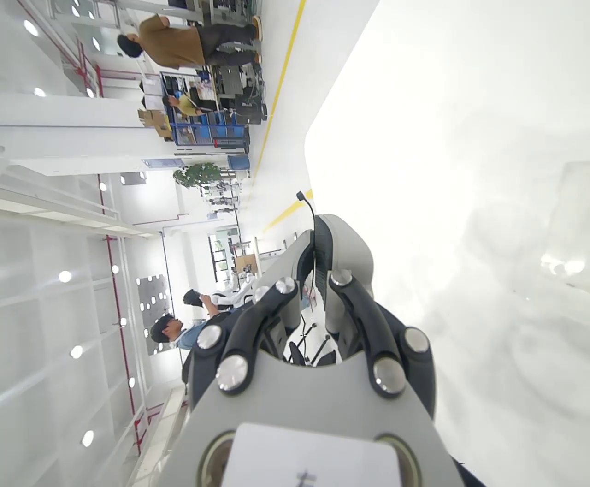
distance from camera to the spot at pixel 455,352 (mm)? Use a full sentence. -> In camera coordinates, the spot at pixel 455,352 has a depth of 232 millimeters.
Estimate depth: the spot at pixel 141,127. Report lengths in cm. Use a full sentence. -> In camera coordinates, the spot at pixel 141,127 has a depth of 417.5 centimeters.
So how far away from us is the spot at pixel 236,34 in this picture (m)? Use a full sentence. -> The spot at pixel 236,34 is at a depth of 2.881 meters.
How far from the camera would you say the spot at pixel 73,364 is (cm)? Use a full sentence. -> The spot at pixel 73,364 lies at roughly 375.8 centimeters from the camera.
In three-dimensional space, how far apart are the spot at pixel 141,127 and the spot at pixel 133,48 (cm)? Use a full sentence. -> Taking depth into account, the spot at pixel 141,127 and the spot at pixel 133,48 are 212.4 centimeters apart.
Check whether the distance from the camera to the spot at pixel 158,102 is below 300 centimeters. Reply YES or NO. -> NO.
